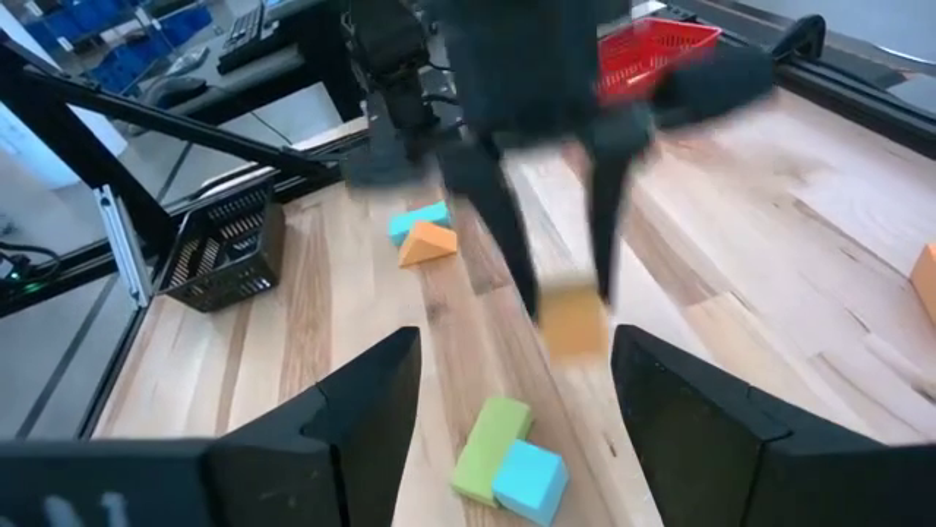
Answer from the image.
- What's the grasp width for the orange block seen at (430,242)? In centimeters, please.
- Somewhere near 3.6 centimeters.
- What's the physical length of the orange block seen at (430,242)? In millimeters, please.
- It's 53 millimeters long.
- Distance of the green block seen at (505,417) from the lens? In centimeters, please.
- Somewhere near 29.2 centimeters.
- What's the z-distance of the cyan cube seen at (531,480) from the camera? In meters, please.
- It's 0.248 meters away.
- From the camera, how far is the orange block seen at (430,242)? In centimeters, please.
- Depth: 44.0 centimeters.
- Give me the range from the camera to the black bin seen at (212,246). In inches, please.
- Roughly 22.7 inches from the viewpoint.
